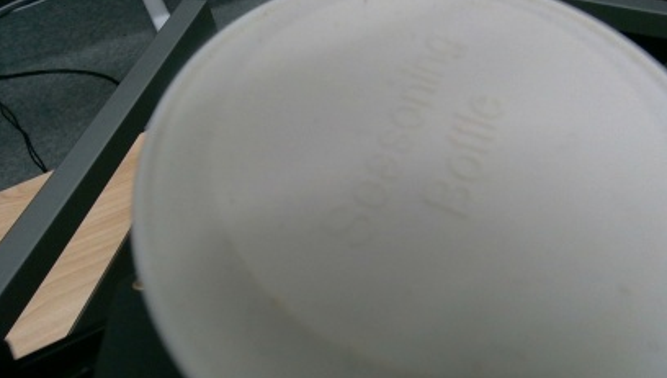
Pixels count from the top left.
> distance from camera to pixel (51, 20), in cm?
166.5 centimetres
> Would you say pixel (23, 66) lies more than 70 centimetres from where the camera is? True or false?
true
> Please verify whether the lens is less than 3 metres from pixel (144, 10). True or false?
true
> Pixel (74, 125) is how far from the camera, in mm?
1394 millimetres
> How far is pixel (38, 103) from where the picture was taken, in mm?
1434 millimetres
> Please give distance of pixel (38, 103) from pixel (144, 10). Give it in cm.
65.9 centimetres
